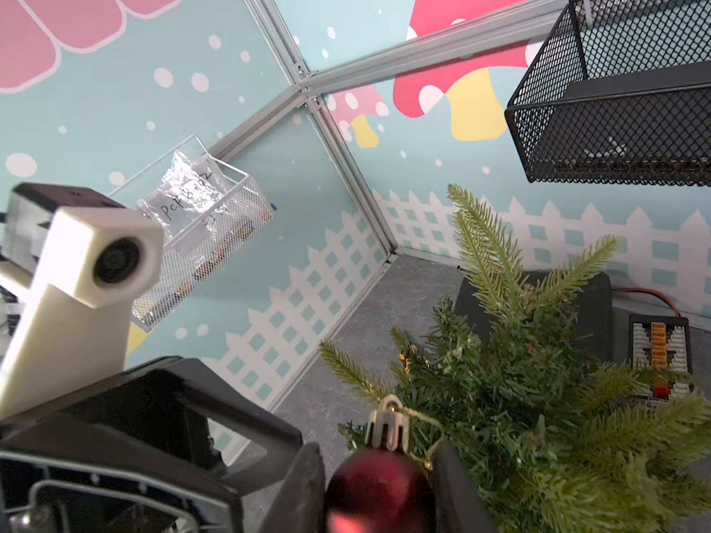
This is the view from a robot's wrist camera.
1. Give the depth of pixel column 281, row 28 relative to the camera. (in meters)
around 0.699 meters
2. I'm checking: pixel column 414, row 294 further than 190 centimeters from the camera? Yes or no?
no
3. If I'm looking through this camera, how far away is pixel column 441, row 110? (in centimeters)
around 59.1 centimeters
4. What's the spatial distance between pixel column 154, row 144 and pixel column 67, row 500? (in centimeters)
around 61.3 centimeters
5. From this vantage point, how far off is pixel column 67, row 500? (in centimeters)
around 13.5 centimeters
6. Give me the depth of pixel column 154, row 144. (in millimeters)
around 637 millimeters
